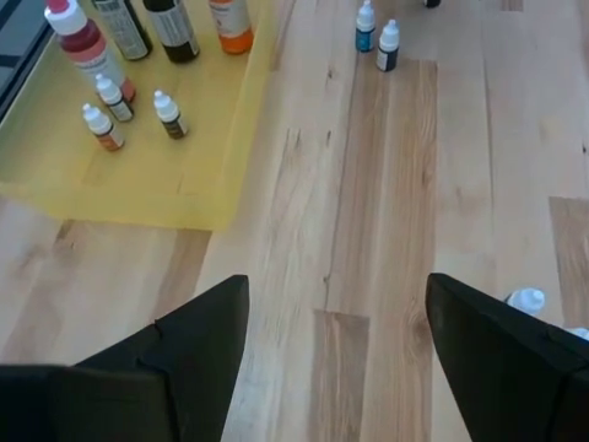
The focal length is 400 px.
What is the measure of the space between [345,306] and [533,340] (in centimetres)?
22.1

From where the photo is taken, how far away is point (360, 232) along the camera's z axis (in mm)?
309

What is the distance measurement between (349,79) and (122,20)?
0.22m

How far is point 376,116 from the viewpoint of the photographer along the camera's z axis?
1.183ft

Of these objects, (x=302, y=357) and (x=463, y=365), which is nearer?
(x=463, y=365)

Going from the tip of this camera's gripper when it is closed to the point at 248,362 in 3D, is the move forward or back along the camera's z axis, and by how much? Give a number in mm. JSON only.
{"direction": "forward", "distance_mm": 163}

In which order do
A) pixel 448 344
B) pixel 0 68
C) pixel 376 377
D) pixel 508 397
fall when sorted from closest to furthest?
pixel 508 397, pixel 448 344, pixel 376 377, pixel 0 68

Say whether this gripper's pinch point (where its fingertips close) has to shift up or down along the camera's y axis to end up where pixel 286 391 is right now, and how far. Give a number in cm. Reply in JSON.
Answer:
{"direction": "down", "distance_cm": 9.2}

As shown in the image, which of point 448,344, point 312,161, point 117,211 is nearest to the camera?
point 448,344

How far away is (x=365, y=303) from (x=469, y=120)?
0.19 meters

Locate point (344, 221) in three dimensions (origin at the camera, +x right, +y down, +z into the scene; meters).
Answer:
(0.039, 0.000, 0.314)

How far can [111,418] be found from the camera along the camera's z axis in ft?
0.15

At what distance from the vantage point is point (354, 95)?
37.4cm

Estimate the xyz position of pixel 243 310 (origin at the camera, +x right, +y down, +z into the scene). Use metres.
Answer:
(-0.013, 0.022, 0.100)

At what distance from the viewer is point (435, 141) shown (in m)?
0.34

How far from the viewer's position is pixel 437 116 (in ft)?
1.16

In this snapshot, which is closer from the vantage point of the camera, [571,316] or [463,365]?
[463,365]

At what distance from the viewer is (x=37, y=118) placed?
333 mm

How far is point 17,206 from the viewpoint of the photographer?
351 millimetres

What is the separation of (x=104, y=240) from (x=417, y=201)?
0.839 ft

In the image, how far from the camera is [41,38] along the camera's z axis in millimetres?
439

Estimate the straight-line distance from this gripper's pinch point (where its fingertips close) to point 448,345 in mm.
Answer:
30

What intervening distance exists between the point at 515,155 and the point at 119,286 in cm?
33.8

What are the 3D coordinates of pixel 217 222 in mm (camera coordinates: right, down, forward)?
(-60, 1, 314)

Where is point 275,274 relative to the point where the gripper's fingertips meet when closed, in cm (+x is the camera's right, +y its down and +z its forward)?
(-2.7, 2.0, 19.1)

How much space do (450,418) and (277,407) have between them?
11.0 cm

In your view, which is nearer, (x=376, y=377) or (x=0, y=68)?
(x=376, y=377)
